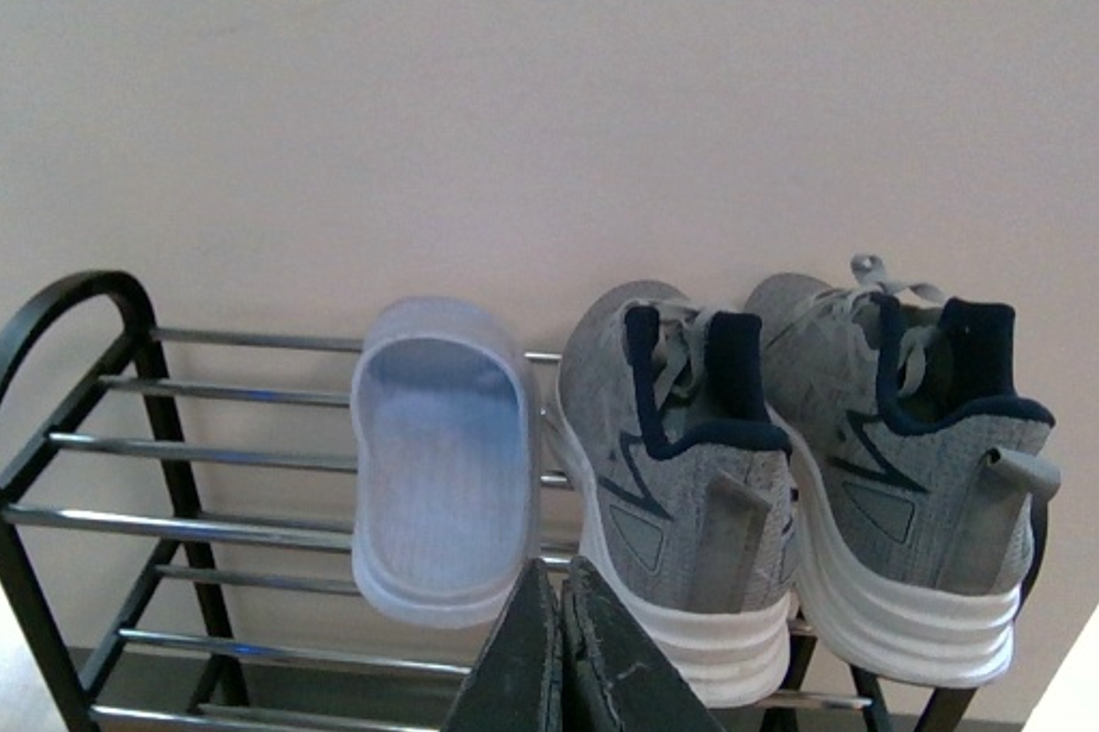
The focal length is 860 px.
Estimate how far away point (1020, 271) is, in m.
0.512
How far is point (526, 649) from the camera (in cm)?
8.1
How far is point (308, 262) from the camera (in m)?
0.549
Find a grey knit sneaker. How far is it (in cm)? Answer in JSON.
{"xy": [921, 473], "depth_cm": 29.5}
